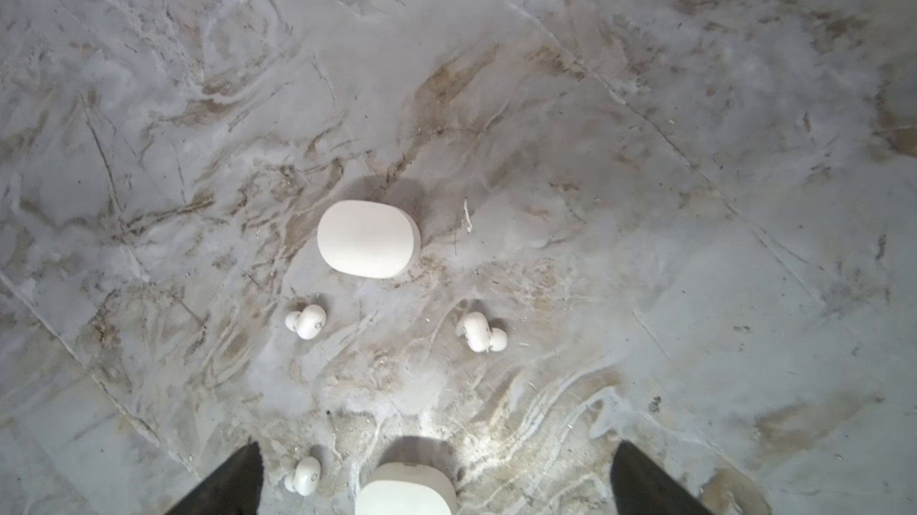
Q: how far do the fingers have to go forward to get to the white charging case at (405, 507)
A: Around 0.061 metres forward.
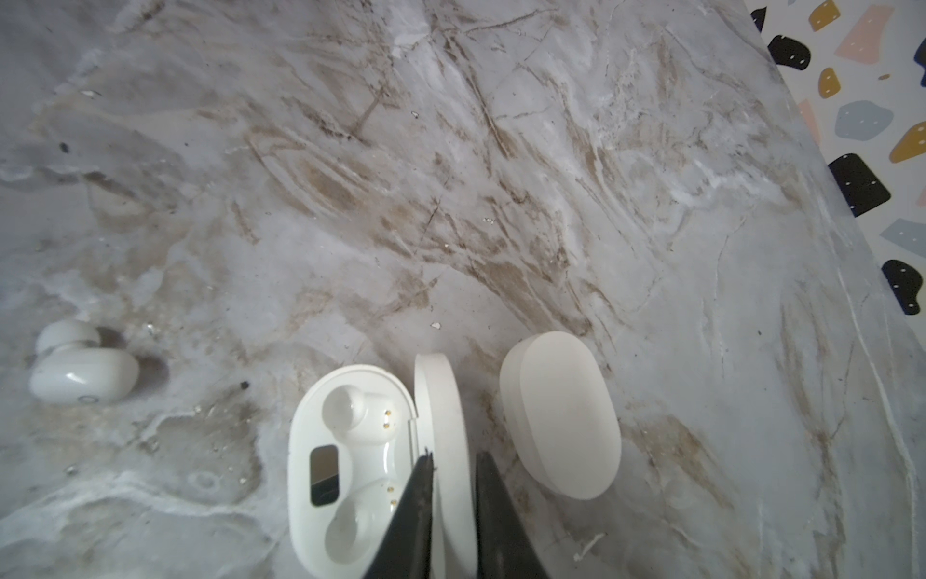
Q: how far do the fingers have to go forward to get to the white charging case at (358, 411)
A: Around 0.016 metres forward.
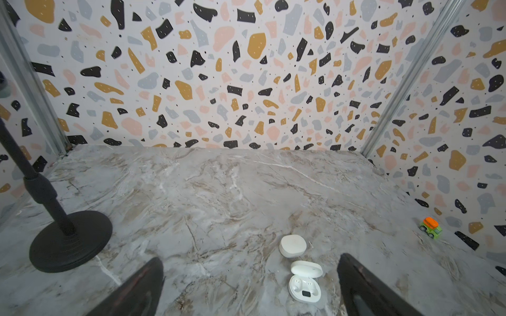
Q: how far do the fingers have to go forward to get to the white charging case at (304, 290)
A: Around 0.136 metres forward.
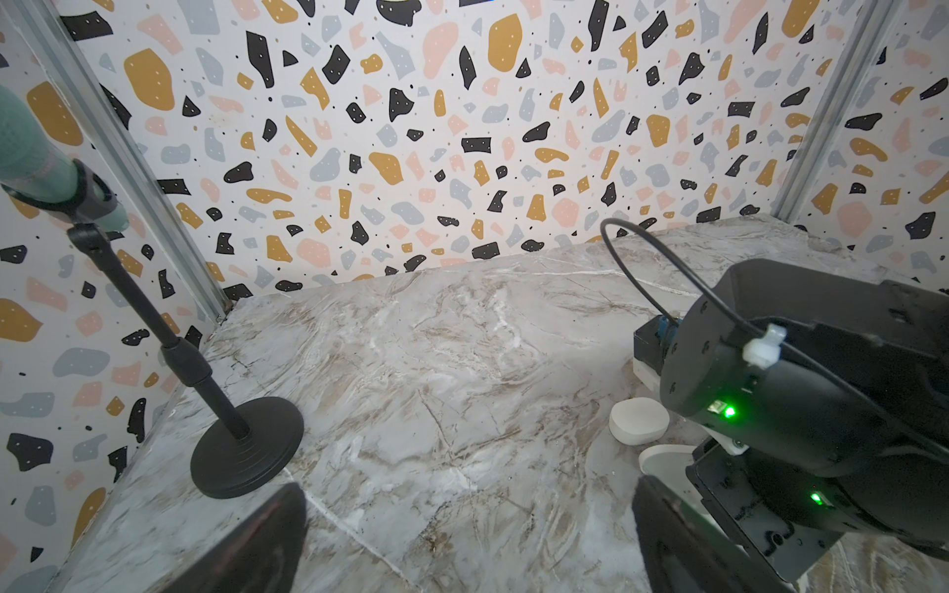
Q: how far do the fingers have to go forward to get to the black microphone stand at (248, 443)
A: Around 0.211 metres forward.
